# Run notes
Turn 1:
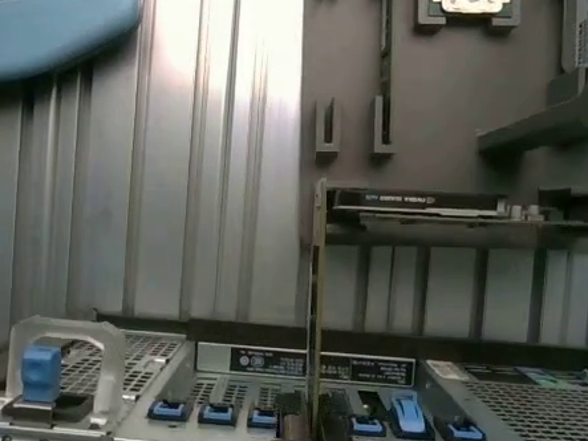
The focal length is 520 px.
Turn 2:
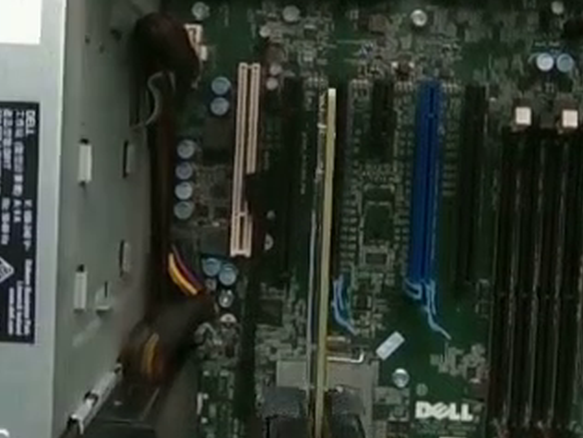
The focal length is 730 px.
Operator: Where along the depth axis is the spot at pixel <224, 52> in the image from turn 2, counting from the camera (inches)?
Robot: Around 13.0 inches.
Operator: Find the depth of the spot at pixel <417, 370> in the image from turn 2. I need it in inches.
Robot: Somewhere near 13.6 inches.
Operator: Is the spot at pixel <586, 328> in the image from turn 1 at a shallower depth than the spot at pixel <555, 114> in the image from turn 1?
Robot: No.
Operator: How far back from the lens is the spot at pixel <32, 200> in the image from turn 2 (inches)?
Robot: The camera is 7.5 inches from the spot at pixel <32, 200> in the image from turn 2.
